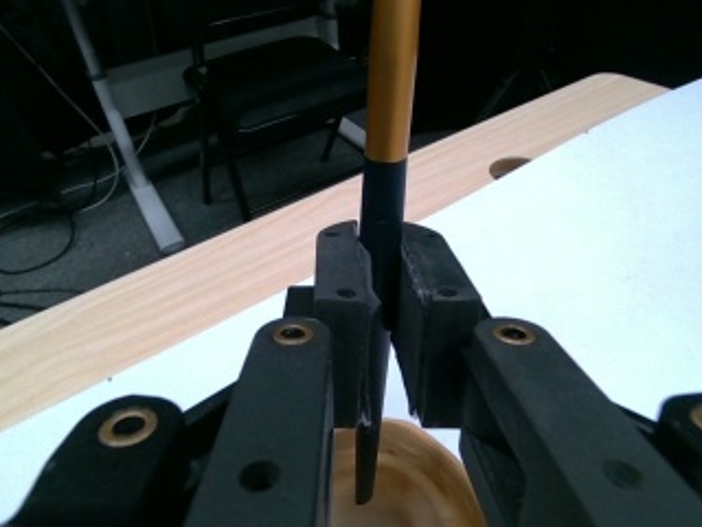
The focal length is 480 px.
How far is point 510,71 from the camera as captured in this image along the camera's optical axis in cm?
136.1

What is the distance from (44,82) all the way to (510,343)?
1.709 meters

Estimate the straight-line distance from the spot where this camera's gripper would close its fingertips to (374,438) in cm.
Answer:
3.9

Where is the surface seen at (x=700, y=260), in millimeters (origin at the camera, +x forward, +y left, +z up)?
(293, -215, 2)

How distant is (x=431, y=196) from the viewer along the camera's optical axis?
1.263 feet

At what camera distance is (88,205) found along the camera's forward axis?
152.6 cm

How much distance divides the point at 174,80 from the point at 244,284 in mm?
1309

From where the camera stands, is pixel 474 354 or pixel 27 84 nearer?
pixel 474 354

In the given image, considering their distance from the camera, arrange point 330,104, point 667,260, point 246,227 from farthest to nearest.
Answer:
point 330,104
point 246,227
point 667,260

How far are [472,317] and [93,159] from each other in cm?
182.7

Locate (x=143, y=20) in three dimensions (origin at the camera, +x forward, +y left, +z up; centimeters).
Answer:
(144.8, 63.8, 74.7)

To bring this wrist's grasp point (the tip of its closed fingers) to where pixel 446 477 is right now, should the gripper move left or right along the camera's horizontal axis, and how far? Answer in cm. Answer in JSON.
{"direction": "right", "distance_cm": 1.9}

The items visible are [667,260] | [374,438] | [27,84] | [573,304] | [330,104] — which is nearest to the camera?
[374,438]

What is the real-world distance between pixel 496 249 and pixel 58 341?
28.5cm

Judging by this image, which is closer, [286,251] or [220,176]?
[286,251]

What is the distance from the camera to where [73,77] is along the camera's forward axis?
141.7 cm

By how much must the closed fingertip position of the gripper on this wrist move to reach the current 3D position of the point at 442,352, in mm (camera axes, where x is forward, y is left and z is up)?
(-31, -7, -13)

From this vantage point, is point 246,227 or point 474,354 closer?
point 474,354

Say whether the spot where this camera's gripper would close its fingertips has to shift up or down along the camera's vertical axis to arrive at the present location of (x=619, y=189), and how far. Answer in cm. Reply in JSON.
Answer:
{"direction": "up", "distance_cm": 5.6}

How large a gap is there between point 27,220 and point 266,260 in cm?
153.0

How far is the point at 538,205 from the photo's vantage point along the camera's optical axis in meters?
0.342

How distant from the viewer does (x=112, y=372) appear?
27.2 centimetres

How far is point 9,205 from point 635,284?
181.1cm

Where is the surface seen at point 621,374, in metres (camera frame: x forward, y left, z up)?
(0.238, -0.135, -0.055)

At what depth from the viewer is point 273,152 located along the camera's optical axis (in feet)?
5.535

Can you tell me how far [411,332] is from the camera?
8.7 cm

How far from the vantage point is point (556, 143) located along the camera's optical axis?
17.36 inches
